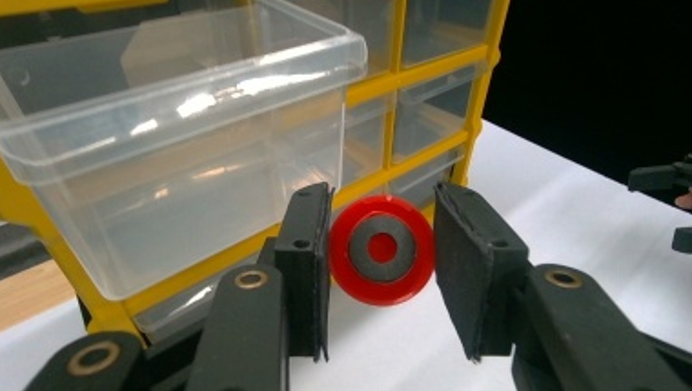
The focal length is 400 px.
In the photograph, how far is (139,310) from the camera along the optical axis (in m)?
0.263

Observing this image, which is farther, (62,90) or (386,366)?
(386,366)

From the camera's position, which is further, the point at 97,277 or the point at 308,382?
the point at 308,382

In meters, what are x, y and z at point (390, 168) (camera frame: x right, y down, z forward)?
(0.043, -0.026, 0.381)

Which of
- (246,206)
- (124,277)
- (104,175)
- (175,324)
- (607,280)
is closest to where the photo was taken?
(104,175)

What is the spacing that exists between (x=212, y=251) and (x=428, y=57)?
9.93 inches

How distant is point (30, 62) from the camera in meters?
0.144

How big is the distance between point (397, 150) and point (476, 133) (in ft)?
0.382

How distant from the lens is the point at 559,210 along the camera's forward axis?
517 mm

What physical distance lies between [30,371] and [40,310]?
78 millimetres

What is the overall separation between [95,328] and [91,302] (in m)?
0.028

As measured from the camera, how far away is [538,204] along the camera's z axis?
1.724 feet

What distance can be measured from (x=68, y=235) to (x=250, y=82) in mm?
80

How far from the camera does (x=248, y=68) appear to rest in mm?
128

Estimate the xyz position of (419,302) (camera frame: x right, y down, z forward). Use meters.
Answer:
(0.075, 0.110, 0.405)

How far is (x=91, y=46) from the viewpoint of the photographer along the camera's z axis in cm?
15.4

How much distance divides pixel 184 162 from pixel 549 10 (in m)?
1.172

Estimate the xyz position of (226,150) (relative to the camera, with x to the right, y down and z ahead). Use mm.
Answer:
(-46, -17, 150)

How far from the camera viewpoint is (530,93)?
1147 mm

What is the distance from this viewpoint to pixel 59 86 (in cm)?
15.4

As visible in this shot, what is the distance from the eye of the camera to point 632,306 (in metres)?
0.405

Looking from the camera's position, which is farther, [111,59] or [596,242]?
[596,242]

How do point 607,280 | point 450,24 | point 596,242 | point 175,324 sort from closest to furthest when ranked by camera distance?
point 175,324 → point 450,24 → point 607,280 → point 596,242
